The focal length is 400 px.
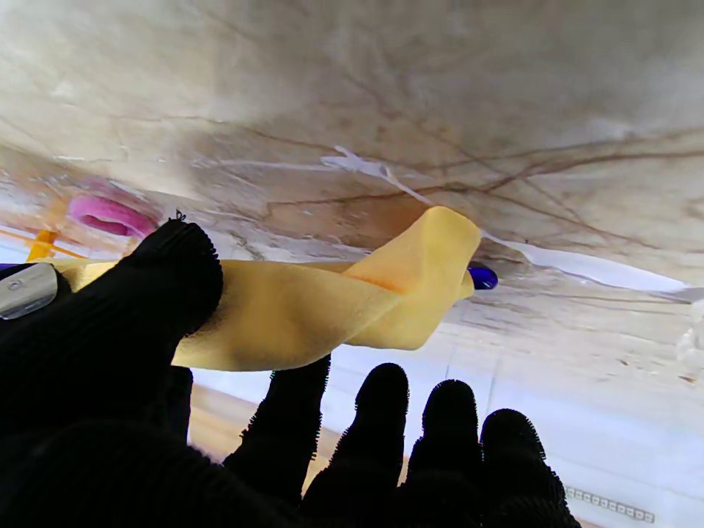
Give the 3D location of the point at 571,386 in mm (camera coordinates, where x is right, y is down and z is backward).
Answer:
(167, 93, -307)

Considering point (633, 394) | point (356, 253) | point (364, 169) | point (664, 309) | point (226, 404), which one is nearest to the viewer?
point (364, 169)

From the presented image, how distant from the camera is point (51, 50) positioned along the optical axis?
69mm

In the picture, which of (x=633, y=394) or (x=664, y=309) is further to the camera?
(x=633, y=394)

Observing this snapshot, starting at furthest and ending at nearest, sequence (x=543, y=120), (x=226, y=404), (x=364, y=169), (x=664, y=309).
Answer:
(x=226, y=404) → (x=664, y=309) → (x=364, y=169) → (x=543, y=120)

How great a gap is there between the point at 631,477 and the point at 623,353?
319mm

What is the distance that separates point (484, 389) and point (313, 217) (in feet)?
1.321

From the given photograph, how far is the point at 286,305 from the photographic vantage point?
0.081 meters

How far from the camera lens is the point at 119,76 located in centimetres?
7.1

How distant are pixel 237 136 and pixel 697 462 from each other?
493mm

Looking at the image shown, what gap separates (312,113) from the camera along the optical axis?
0.216ft

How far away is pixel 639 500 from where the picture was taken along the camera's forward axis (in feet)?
1.219

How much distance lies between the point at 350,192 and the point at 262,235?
64mm

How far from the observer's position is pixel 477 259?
107 mm

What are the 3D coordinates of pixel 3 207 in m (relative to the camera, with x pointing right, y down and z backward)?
(-0.248, -0.040, -0.275)

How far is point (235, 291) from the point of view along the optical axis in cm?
8.4

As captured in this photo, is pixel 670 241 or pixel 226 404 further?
pixel 226 404

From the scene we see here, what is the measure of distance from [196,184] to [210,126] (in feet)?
0.130

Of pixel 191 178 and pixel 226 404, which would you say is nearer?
pixel 191 178

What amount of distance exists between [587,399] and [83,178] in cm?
41.8

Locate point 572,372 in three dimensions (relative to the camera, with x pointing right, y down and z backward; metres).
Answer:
(0.133, 0.066, -0.245)

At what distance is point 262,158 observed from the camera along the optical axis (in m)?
0.087

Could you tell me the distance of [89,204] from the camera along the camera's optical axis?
16.4 cm
